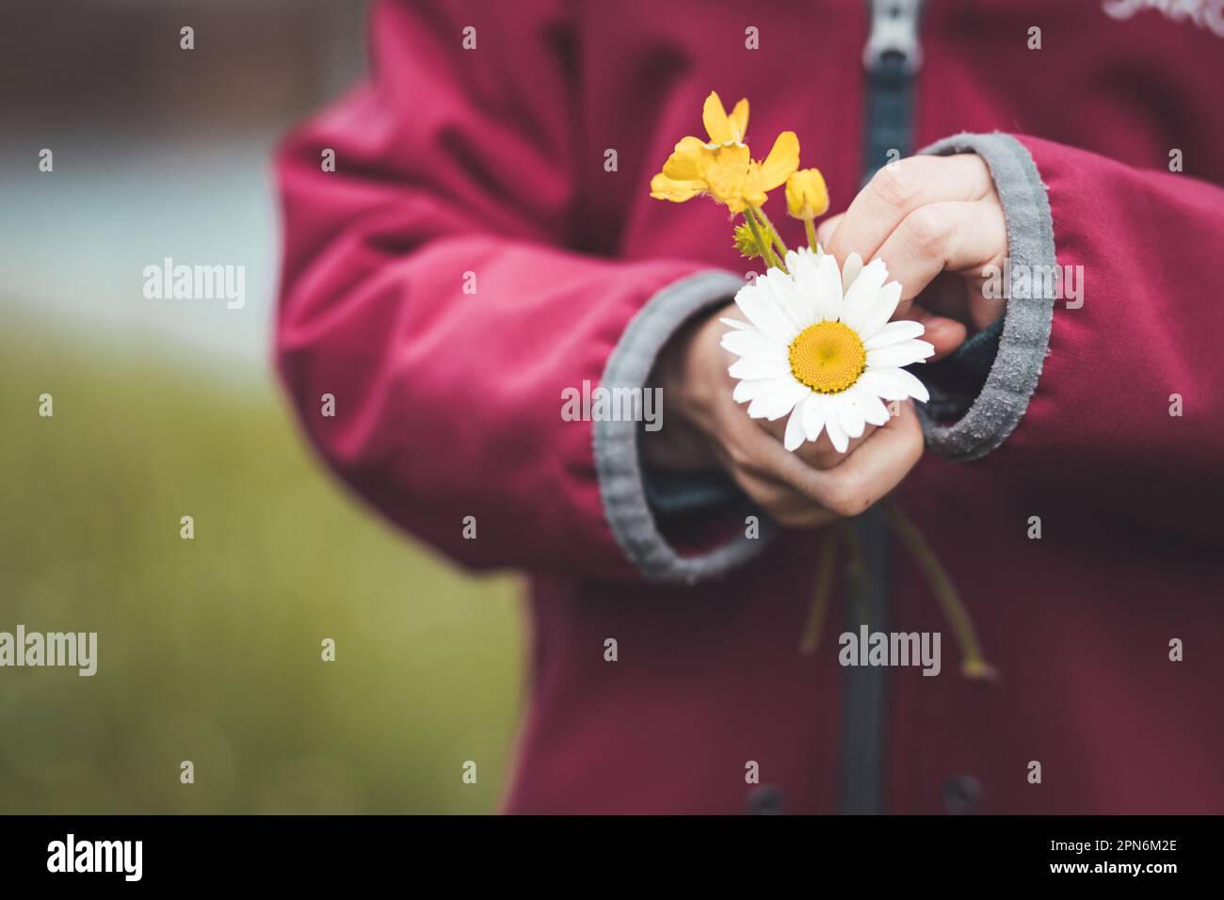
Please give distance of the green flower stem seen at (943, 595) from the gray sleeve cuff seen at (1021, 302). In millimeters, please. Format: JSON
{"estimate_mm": 132}

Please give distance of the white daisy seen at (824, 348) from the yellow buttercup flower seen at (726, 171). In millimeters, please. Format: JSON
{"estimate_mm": 50}

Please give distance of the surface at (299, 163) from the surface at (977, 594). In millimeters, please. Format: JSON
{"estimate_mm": 302}

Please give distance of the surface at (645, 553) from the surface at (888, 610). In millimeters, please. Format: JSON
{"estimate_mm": 100}

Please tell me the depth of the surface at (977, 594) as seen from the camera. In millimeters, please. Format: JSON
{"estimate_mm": 561}

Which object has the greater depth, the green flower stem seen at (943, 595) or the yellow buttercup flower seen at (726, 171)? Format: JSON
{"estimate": "green flower stem"}

